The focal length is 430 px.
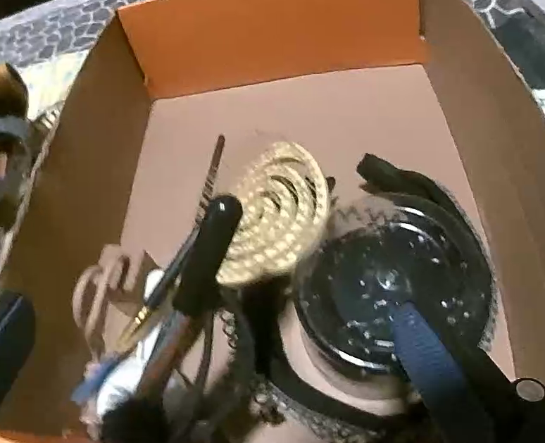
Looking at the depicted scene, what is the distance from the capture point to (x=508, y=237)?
0.213 metres

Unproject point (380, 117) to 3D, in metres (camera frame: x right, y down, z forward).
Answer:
(0.079, -0.073, 0.301)

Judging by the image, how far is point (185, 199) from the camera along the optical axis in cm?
28.7

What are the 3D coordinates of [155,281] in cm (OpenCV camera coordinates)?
(-5.7, 3.0, 20.8)

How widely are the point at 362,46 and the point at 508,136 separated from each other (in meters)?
0.152

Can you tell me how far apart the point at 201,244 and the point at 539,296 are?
0.529 ft

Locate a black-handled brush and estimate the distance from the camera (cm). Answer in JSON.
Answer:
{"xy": [208, 258], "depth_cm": 14.7}

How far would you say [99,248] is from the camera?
0.247 m

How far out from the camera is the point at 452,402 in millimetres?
80

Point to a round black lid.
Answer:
(394, 301)

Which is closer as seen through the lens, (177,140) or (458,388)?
(458,388)

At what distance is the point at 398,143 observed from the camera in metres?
0.286

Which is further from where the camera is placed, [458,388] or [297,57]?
[297,57]

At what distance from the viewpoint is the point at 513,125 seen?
0.644 ft

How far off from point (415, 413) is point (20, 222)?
0.640 ft

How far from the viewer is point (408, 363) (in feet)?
0.341

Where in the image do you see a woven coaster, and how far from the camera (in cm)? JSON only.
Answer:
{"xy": [282, 210], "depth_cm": 22.4}

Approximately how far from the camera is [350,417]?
16.5 cm

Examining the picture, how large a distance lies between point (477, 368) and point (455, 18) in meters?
0.236

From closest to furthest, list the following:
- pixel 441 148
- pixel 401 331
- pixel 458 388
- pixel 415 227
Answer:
pixel 458 388
pixel 401 331
pixel 415 227
pixel 441 148
